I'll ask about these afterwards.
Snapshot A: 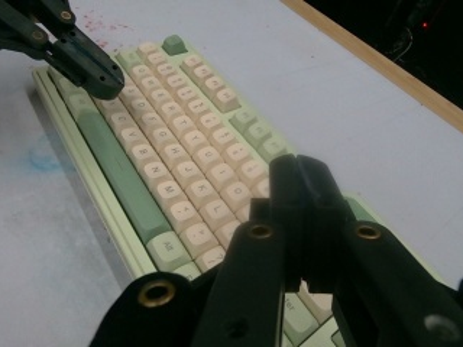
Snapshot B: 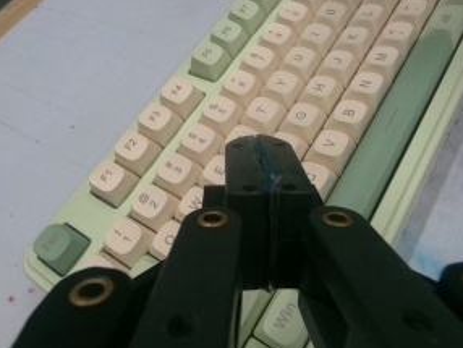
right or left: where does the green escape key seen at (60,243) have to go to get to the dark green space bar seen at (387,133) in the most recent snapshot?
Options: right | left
right
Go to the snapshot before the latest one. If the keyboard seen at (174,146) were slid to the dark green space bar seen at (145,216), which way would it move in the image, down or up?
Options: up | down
down
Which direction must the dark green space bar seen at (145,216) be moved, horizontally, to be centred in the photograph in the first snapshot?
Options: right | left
right
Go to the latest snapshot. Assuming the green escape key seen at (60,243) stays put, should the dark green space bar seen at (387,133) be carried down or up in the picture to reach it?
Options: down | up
down
